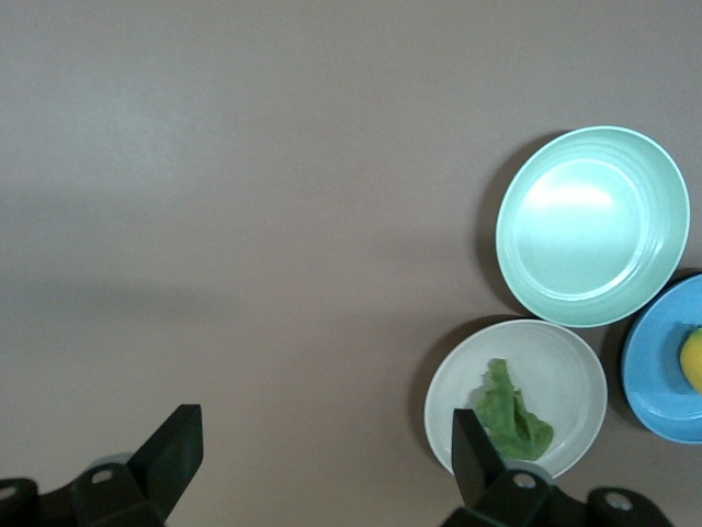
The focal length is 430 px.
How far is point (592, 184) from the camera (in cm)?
42.3
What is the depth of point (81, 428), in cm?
44.3
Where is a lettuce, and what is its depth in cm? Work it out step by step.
Location: (512, 419)
Opposite edges: (484, 380), (537, 457)
Span in the image = √((537 − 484)² + (457 − 380)²) = 93 px
Physical span ≈ 9.8 cm
Distance from the camera = focal length × physical span ÷ span in the image = 430 × 9.8 ÷ 93 = 45.3 cm
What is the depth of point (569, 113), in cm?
41.8
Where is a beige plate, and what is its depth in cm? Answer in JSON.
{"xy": [572, 370], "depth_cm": 45.8}
